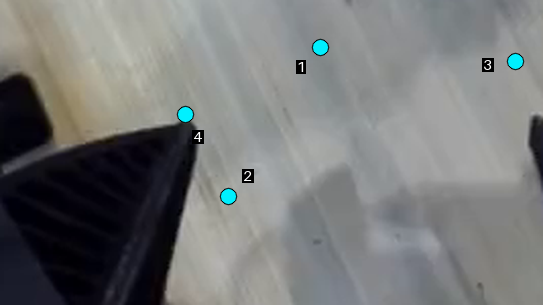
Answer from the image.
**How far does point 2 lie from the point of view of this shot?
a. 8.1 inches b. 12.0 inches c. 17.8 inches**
c

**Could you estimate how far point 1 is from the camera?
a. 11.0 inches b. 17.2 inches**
b

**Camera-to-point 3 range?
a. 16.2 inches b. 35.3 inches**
a

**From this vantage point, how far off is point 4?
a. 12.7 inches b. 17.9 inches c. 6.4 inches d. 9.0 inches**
b

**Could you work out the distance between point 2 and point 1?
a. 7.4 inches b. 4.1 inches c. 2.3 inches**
b

